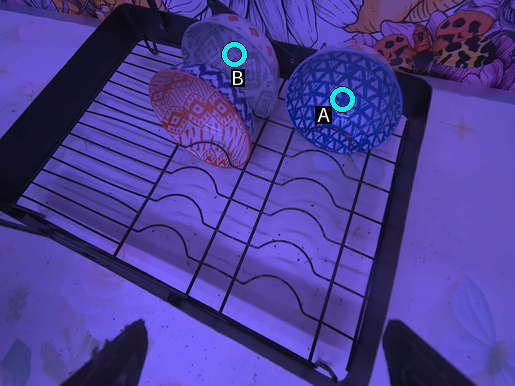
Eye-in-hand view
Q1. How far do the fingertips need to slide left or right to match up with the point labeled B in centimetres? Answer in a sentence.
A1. The arm's lateral step to align the jaws with the point labeled B is 4 centimetres to the left.

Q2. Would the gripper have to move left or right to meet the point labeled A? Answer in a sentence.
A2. With the gripper as reference, the point labeled A sits to the right.

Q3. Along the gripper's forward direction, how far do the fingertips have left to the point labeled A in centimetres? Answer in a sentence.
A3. Counting only the direction the gripper points, the point labeled A is ahead of the jaw tips by 25 centimetres.

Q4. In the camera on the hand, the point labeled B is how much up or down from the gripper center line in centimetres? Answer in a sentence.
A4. In the eye-in-hand camera, the up/down gap between the gripper's aim and the point labeled B is 10 centimetres up.

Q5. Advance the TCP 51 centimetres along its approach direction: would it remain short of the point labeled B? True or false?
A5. False.

